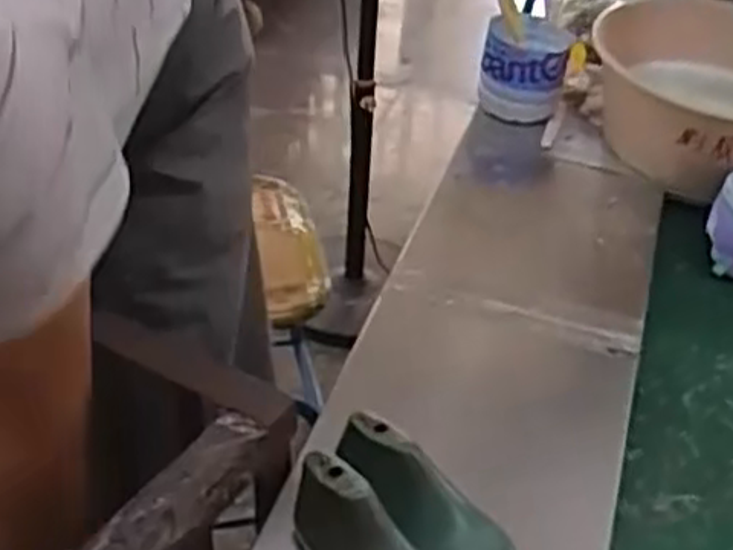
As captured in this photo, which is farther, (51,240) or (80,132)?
(80,132)

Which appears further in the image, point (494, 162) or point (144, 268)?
point (494, 162)

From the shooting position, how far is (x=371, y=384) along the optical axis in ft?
3.270

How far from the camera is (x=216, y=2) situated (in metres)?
0.921

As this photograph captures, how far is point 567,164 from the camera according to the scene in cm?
113.2

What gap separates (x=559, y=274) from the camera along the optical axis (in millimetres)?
993

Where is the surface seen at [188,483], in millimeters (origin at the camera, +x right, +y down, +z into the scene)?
(-118, 139, 695)

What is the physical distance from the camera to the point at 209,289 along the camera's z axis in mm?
1007

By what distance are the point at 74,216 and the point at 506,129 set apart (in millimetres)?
679

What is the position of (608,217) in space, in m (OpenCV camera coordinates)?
(0.259, -0.061, 1.075)

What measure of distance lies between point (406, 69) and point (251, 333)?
1.965 metres

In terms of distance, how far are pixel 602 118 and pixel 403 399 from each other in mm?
438

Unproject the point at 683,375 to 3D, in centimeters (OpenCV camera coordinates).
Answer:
(28.6, 9.1, 90.2)

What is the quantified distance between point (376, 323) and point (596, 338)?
208mm

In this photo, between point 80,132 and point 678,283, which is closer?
point 80,132

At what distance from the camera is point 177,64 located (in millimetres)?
897

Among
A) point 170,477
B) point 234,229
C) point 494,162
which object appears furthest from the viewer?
point 494,162

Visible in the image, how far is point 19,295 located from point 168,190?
338 mm

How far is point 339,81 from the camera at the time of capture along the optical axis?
9.342 feet

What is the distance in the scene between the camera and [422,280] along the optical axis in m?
0.978

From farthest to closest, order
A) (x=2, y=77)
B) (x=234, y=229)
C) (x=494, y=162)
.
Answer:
(x=494, y=162), (x=234, y=229), (x=2, y=77)

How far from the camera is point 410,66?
2.890m

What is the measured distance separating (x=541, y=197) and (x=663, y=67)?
248mm
